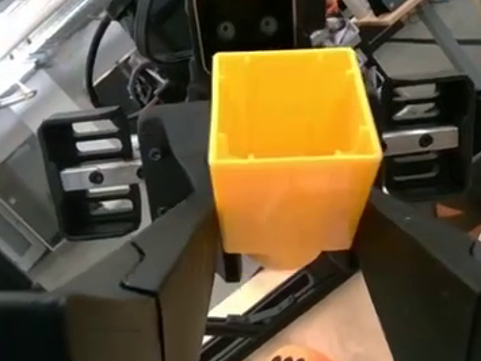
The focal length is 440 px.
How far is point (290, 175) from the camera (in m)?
0.087
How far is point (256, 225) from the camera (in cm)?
10.1
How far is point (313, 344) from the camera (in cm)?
59.1
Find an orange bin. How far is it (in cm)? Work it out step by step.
Position in the image: (296, 147)
Edge pixels: (290, 50), (300, 267)
Size in pixels = √((300 - 290)² + (267 - 50)²) = 217 px
Real size ≈ 5.7 cm
Distance = focal length · real size / size in pixels = 440 · 5.7 / 217 = 11.6 cm
